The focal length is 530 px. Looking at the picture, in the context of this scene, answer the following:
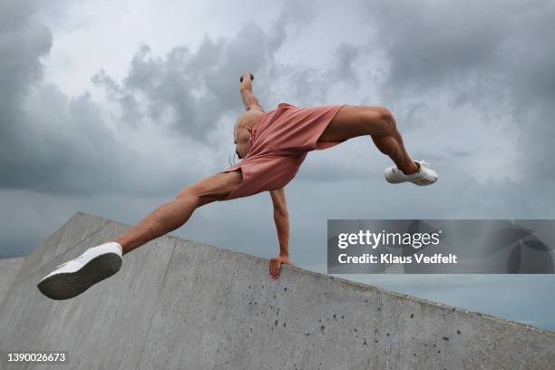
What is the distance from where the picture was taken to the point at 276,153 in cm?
278

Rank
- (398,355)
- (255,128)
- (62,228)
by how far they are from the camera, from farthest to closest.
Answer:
(62,228)
(255,128)
(398,355)

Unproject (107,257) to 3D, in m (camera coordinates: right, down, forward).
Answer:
(-0.72, 0.31, 2.23)

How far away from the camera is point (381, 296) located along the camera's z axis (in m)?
2.79

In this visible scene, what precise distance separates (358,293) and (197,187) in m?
1.07

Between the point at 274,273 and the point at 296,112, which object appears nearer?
the point at 296,112

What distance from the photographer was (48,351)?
5.20 meters

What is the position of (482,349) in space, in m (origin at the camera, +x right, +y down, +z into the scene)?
(0.94, 0.75, 2.40)

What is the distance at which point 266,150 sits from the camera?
2785 mm

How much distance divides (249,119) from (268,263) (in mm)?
957

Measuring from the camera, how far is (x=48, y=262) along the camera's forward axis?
6.78 meters

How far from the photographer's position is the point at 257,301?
3398mm

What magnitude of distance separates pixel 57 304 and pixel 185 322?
2.46m

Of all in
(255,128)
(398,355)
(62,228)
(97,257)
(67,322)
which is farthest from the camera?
(62,228)

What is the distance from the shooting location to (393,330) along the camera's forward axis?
2682 mm

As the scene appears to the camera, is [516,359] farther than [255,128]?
No

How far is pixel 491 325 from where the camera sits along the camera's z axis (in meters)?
2.40

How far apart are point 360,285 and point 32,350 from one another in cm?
422

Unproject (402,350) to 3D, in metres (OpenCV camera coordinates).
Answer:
(0.62, 0.83, 2.62)

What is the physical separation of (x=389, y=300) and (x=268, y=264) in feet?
3.14

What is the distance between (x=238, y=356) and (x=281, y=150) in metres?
1.41

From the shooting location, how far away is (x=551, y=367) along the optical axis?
2207 mm

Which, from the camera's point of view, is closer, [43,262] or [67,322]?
[67,322]
